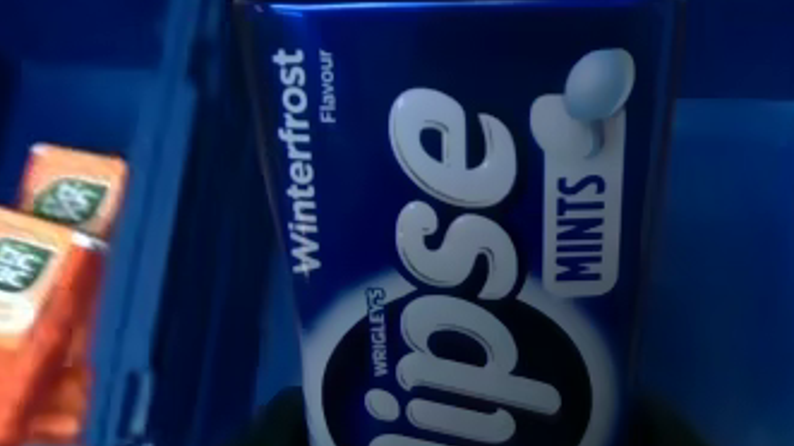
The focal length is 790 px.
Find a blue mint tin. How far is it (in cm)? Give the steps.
Position in the image: (459, 75)
Endpoints: (286, 264), (644, 264)
Size in pixels = 644 - 286 = 358 px
Physical size: about 3.2 cm
Depth = focal length * physical size / size in pixels = 790 * 3.2 / 358 = 7.1 cm
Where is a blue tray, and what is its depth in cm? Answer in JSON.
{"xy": [1, 39], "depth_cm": 26.0}
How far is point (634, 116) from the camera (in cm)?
6.6
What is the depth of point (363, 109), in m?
0.066
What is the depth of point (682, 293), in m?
0.260
